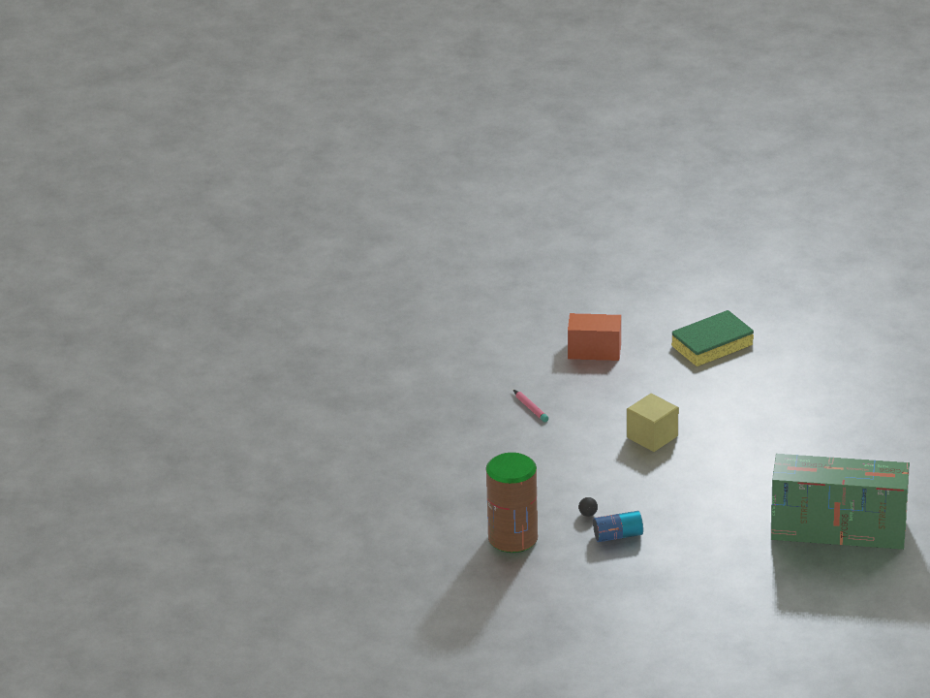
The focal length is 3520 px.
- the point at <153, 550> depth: 4.66 m.
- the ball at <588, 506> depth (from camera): 4.68 m.
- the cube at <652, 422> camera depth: 4.78 m.
